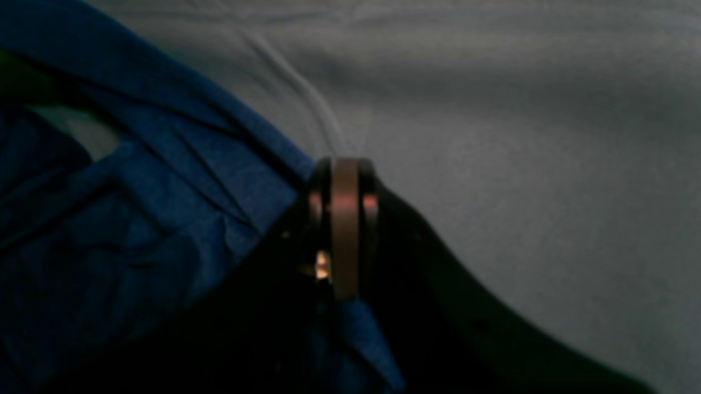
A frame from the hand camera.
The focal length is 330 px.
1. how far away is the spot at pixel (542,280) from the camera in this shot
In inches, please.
5.2 inches.
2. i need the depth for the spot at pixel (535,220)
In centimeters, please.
13.4 centimeters.
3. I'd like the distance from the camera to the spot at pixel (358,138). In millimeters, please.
167 millimeters.
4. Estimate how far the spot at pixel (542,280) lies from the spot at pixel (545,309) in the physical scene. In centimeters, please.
1.1 centimeters.
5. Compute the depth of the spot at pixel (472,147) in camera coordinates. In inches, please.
5.8 inches.
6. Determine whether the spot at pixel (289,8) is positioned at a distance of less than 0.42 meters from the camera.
Yes.
